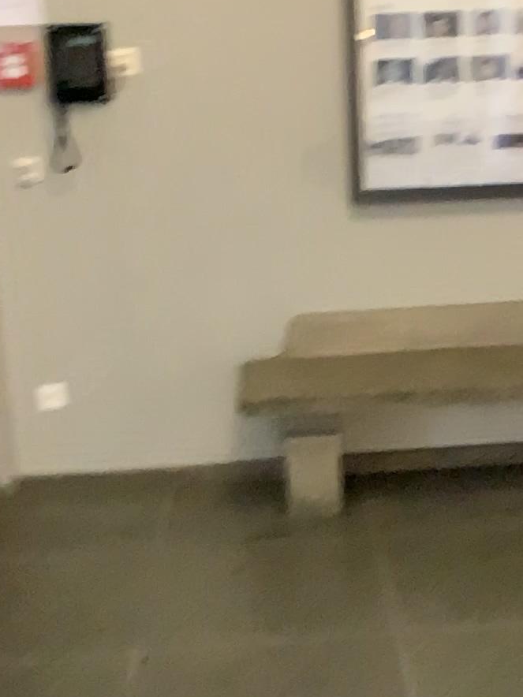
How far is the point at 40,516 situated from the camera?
14.4 feet

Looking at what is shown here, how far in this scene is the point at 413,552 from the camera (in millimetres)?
3906

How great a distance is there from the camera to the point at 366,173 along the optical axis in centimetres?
433

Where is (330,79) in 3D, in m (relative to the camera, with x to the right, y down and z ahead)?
(0.23, -0.91, 4.28)

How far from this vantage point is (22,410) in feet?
14.9

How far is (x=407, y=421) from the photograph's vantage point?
4342mm

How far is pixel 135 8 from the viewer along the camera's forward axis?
13.9 feet

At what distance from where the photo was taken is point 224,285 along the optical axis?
175 inches

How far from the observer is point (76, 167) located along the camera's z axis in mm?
4345

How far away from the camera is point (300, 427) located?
4.17 m
